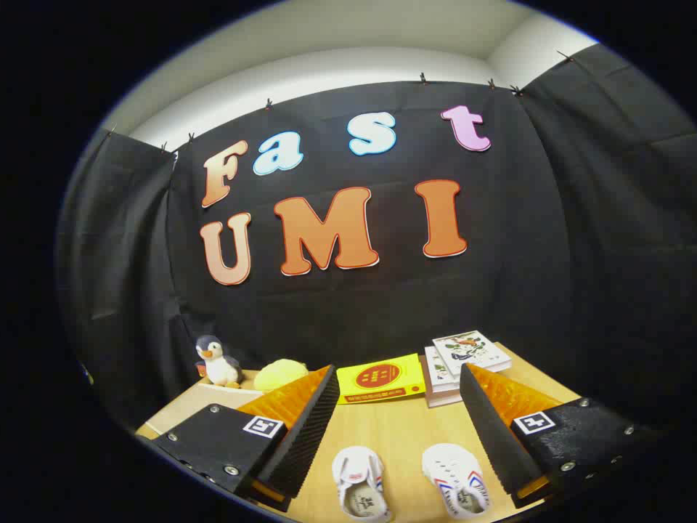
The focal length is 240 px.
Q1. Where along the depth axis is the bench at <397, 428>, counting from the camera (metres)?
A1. Approximately 0.364 metres

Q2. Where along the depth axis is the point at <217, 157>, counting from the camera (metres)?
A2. Approximately 0.964 metres

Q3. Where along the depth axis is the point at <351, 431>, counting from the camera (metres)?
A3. Approximately 0.381 metres

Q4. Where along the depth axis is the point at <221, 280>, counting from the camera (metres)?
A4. Approximately 0.933 metres

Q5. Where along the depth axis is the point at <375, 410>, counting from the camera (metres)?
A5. Approximately 0.448 metres

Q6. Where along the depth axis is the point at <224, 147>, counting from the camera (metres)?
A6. Approximately 0.957 metres

